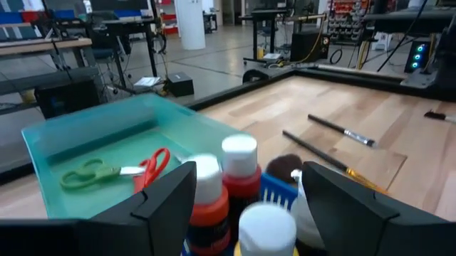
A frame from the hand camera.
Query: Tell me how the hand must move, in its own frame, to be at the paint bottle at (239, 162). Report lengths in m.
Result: 0.003m to the left, then 0.022m down, then 0.050m forward
